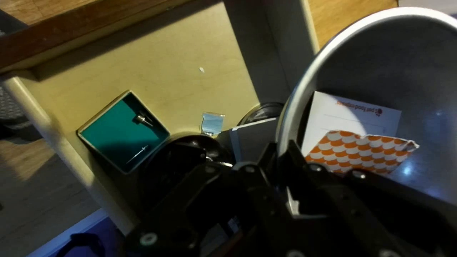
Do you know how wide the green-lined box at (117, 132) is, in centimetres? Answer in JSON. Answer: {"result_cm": 7.0}
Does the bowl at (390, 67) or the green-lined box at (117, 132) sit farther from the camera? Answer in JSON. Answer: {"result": "green-lined box"}
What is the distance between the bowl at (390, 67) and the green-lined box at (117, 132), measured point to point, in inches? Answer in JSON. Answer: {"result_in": 10.4}
